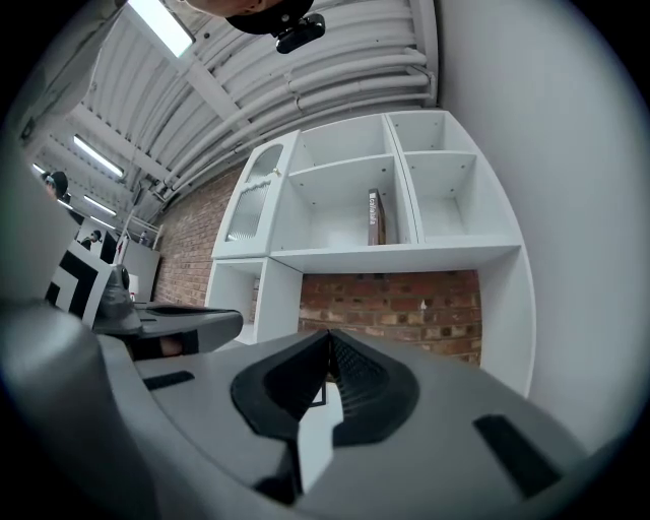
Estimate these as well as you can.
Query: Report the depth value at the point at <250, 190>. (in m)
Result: about 0.586 metres
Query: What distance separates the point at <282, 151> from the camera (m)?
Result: about 0.597 metres
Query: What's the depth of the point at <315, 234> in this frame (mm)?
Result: about 714 millimetres
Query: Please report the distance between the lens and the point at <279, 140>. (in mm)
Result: about 657 millimetres
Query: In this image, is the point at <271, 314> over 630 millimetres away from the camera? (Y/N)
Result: N
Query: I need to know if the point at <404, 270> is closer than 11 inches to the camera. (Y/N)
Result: N
